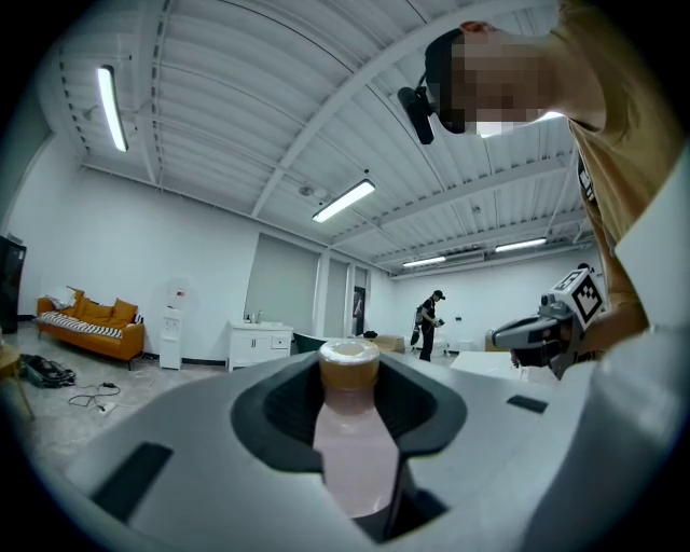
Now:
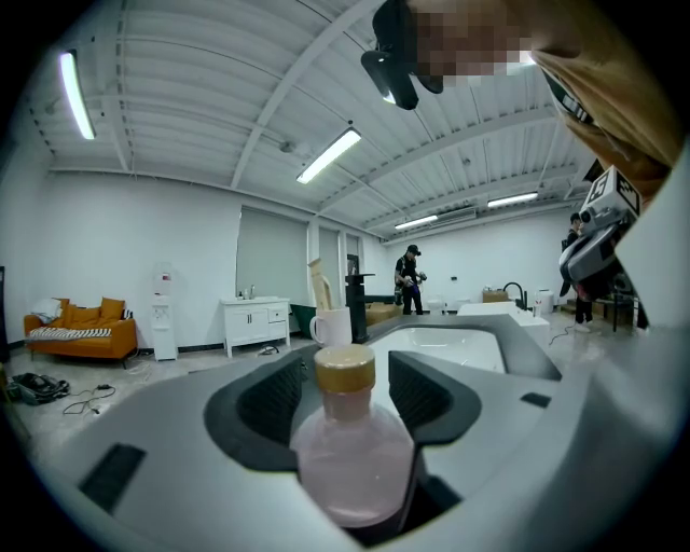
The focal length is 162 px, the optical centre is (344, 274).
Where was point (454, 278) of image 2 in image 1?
[458, 319]
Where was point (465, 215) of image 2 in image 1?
[473, 257]
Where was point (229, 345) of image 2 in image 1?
[231, 365]
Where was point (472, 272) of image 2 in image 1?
[477, 313]
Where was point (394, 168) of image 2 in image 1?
[405, 214]
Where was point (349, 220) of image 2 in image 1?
[360, 254]
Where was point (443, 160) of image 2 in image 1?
[453, 207]
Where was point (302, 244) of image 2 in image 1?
[312, 273]
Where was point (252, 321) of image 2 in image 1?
[256, 346]
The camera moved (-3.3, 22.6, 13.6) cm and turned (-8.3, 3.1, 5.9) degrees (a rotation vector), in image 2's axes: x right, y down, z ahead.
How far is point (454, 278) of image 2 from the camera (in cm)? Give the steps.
In image 1: (458, 319)
Lens distortion: too large to triangulate
Depth ≈ 413.1 cm
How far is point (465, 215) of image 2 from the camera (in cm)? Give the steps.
In image 1: (473, 257)
Lens distortion: too large to triangulate
Depth ≈ 337.5 cm
